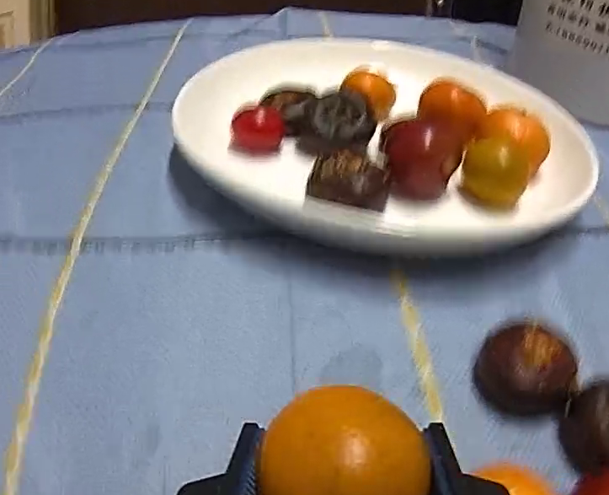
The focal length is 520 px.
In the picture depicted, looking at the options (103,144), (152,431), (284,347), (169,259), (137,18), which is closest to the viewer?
(152,431)

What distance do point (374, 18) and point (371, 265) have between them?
0.447 meters

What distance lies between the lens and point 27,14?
92.2 cm

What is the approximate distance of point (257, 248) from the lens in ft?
0.810

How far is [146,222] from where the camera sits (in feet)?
0.858

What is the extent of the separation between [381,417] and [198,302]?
135 millimetres

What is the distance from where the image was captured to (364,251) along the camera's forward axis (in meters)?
0.246

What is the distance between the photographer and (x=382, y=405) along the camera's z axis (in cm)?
10.3

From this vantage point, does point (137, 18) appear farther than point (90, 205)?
Yes

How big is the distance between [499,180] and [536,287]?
2.33 inches

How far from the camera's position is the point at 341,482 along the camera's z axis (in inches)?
3.49

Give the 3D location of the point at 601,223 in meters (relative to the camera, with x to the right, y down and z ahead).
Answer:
(0.183, -0.019, 0.283)

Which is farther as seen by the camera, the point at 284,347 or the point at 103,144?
the point at 103,144

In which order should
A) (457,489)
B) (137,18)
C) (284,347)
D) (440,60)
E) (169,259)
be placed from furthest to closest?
(137,18), (440,60), (169,259), (284,347), (457,489)

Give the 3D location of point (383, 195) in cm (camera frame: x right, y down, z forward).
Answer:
(3.8, -2.6, 24.8)

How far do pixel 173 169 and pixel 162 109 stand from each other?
3.69 inches

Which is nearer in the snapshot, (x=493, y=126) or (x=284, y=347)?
(x=284, y=347)

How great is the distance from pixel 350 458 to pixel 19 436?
140mm

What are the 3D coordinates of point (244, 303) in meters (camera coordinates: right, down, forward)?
(-0.025, 0.024, 0.218)

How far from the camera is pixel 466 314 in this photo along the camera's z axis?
21.8 cm

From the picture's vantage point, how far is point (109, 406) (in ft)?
0.580

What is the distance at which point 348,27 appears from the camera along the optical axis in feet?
1.769

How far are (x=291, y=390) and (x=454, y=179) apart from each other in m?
0.167
